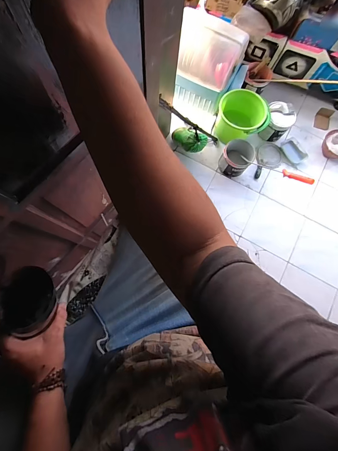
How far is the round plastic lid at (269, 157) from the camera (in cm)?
172.9
